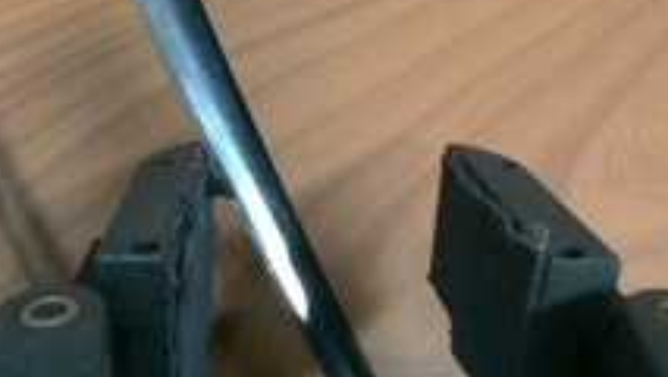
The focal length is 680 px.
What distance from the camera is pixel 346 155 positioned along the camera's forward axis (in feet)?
0.425

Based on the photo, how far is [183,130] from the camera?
0.123 metres

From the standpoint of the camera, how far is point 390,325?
0.123 meters

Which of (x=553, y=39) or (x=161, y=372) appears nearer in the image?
(x=161, y=372)

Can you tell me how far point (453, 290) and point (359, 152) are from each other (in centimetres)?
4.0

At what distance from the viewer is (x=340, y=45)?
0.446 ft

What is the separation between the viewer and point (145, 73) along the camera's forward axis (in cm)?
12.4

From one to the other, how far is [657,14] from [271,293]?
0.108m

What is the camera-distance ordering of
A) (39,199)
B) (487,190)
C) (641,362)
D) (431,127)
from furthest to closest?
(431,127) > (39,199) > (487,190) > (641,362)

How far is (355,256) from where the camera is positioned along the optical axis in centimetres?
12.4

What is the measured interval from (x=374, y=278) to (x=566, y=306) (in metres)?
0.051

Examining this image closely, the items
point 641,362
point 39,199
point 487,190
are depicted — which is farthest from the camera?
point 39,199

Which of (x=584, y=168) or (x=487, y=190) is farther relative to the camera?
(x=584, y=168)

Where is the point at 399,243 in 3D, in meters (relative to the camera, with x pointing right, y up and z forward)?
(0.012, -0.010, 0.127)

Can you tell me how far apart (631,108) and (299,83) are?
0.071 m

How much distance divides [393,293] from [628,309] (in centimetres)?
5.5

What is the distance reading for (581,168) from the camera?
0.142 metres

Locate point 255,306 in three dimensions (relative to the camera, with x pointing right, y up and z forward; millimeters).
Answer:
(-14, -20, 117)

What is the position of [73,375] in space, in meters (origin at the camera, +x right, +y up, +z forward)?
(-0.023, -0.017, 0.059)

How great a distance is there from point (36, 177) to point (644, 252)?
116 mm

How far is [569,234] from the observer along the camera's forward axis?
0.080 meters

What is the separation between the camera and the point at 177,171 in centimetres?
8.8

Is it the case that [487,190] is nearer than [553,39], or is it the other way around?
[487,190]
